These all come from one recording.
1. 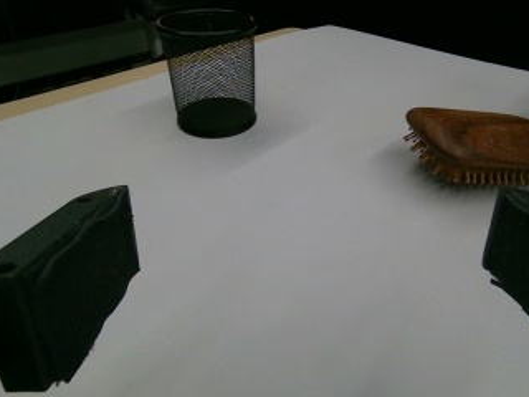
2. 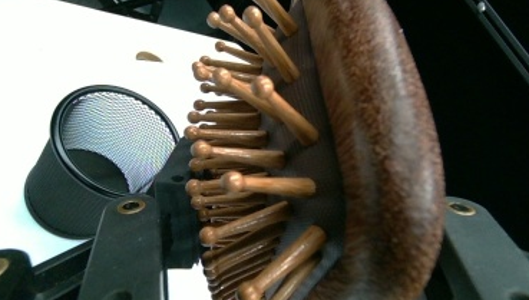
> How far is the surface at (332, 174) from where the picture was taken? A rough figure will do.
Approximately 6 centimetres
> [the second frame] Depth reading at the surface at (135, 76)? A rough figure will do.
Approximately 38 centimetres
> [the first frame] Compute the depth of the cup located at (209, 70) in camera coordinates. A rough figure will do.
Approximately 31 centimetres
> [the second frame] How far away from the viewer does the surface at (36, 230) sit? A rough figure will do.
Approximately 23 centimetres
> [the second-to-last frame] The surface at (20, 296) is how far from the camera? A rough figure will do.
Approximately 6 centimetres
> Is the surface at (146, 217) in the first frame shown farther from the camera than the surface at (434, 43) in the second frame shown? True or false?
False
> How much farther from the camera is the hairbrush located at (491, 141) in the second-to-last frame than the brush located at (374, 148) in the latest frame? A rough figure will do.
21 centimetres
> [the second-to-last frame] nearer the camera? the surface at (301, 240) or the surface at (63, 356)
The surface at (63, 356)
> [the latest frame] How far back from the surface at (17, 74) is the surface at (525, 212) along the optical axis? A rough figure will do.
Approximately 76 centimetres
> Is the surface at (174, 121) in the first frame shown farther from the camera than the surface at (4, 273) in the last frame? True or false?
True
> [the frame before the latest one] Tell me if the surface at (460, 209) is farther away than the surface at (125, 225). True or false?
True
